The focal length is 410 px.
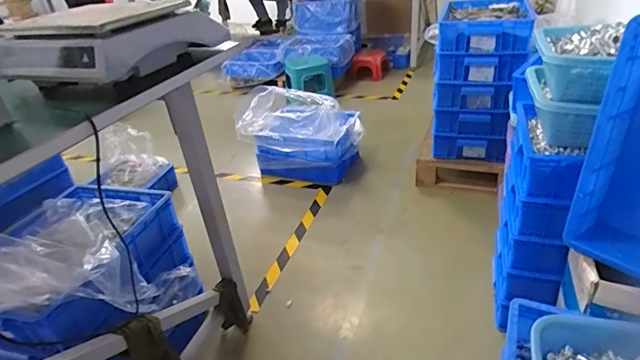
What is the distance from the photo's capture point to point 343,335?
1.116m

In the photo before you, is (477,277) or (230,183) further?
(230,183)

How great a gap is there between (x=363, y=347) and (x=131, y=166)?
128.6 centimetres

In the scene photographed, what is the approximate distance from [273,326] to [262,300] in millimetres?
114

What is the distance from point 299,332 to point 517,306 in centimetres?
59.4

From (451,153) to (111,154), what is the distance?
147.6cm

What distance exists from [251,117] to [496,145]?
990 millimetres

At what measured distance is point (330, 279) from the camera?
131.1 centimetres

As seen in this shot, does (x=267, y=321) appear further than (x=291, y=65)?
No

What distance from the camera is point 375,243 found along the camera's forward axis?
4.627 feet

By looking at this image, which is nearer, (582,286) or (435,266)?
(582,286)

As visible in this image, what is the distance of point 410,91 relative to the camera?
8.568 ft

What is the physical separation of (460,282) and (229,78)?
6.674 feet

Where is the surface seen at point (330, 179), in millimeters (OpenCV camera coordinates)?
(44, -3, 1781)

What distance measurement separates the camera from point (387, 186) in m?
1.700

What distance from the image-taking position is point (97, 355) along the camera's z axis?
2.299ft

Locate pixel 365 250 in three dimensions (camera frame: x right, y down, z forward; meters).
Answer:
(0.153, 0.239, 1.390)

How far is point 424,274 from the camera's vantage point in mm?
1474

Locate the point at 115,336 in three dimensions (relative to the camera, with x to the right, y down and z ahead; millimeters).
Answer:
(-366, 280, 738)

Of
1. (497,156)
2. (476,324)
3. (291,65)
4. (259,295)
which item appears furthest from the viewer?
(291,65)

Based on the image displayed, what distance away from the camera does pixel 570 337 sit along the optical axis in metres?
0.718

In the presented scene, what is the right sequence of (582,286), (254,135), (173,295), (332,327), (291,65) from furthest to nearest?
(291,65), (254,135), (332,327), (173,295), (582,286)

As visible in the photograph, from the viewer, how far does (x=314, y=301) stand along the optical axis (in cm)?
123.7
